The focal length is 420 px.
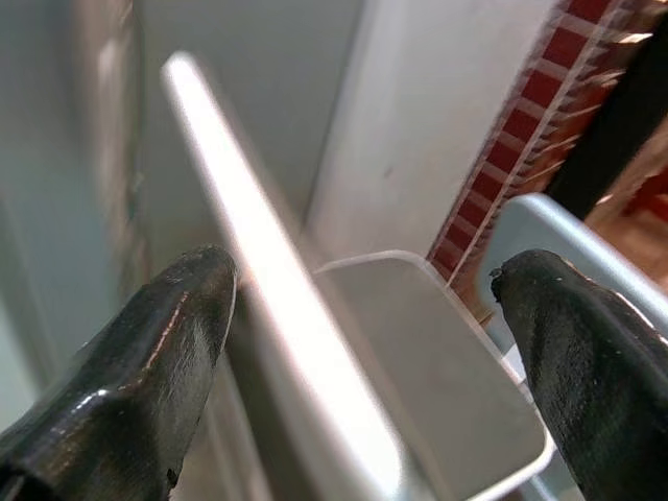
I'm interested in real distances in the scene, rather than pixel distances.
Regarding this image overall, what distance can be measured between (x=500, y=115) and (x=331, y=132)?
1.175 ft

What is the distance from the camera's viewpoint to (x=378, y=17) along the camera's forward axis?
2.443ft

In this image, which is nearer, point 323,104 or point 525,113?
point 525,113

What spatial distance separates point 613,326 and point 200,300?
69 mm

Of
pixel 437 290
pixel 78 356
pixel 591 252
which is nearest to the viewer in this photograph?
pixel 78 356

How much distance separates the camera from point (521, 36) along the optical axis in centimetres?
56.9

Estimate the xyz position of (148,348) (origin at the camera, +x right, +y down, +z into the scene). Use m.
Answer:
(-0.028, 0.015, 0.062)

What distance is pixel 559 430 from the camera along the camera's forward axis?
7.4 centimetres

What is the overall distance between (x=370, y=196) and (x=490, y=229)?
26.3cm

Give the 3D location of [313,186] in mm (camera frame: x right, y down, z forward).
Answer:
(-47, -132, 940)

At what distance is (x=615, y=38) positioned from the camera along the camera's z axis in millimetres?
499

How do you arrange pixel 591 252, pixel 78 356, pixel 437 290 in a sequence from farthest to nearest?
pixel 437 290 → pixel 591 252 → pixel 78 356

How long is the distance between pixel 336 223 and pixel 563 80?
51.5 centimetres

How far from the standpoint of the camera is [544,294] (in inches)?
3.21

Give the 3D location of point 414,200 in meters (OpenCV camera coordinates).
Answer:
(0.150, -0.084, 0.795)

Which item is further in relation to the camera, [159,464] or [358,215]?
[358,215]

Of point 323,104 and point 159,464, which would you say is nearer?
point 159,464

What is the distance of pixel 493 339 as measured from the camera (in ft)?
2.167

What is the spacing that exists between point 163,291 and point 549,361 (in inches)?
2.79

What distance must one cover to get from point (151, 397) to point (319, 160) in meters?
0.864

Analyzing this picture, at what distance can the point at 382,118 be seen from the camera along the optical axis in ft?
2.628

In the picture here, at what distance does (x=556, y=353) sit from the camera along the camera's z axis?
0.076 m

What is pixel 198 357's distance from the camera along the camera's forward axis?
7.7cm
